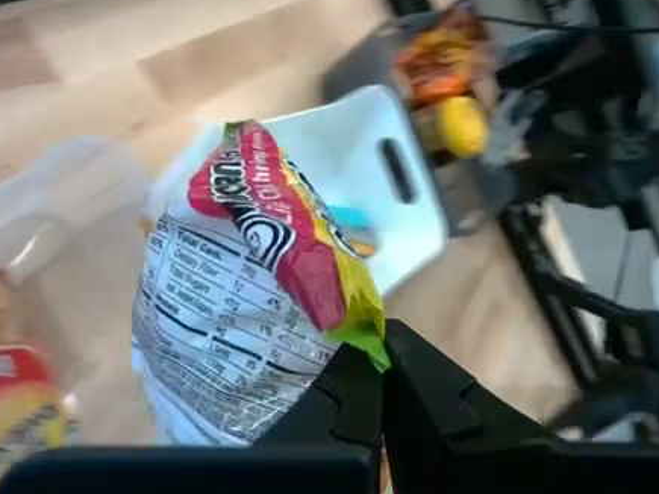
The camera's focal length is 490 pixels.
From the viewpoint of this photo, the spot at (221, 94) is 370 mm away.
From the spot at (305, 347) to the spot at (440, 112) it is 331 mm.
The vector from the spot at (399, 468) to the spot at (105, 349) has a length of 238 mm.
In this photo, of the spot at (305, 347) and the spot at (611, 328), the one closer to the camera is the spot at (305, 347).
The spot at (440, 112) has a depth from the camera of 396 mm.
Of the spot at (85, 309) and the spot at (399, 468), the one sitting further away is the spot at (85, 309).
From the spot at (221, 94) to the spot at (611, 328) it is 343 mm.
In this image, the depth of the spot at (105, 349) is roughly 275 mm.
